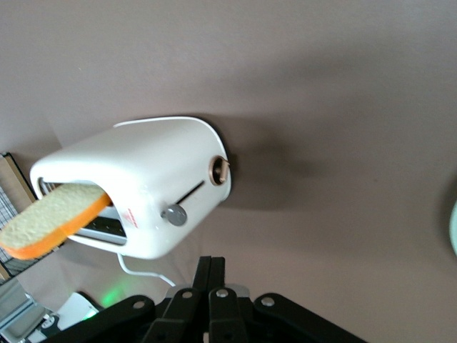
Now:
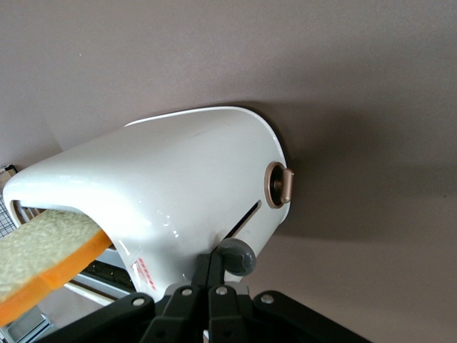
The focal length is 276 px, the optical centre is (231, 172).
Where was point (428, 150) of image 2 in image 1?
[308, 150]
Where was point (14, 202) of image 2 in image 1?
[39, 179]
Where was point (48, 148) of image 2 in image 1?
[45, 139]
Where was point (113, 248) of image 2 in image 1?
[111, 205]
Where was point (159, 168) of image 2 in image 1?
[140, 157]
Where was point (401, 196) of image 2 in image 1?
[297, 179]
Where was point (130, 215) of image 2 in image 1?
[123, 183]
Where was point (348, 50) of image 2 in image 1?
[260, 86]
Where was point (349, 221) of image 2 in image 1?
[269, 197]
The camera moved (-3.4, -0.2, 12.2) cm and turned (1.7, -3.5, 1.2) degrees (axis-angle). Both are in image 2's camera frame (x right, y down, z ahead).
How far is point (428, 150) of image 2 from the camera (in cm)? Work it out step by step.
In image 1: (308, 150)
Lens distortion: small
With the camera's turn undone = (308, 150) rotated by (-1.7, 3.5, -1.2) degrees = (326, 156)
Disparity in x = 326 - 428 = -102 px
Pixels from centre = 326 - 231 = 95 px
Depth = (focal length * move right - pixels from centre * move ahead) / disparity = (276 * (-3.4) - 95 * 12.2) / (-102) = (-938.4 - 1159) / (-102) = -2097.4 / (-102) = 20.6 cm
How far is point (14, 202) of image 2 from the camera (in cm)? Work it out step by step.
In image 1: (39, 179)
Lens distortion: small
With the camera's turn undone = (39, 179) rotated by (-1.7, 3.5, -1.2) degrees = (63, 190)
Disparity in x = 63 - 14 = 49 px
Pixels from centre = 63 - 231 = -168 px
Depth = (focal length * move right - pixels from centre * move ahead) / disparity = (276 * (-3.4) - (-168) * 12.2) / 49 = (-938.4 - (-2049.6)) / 49 = 1111.2 / 49 = 22.7 cm
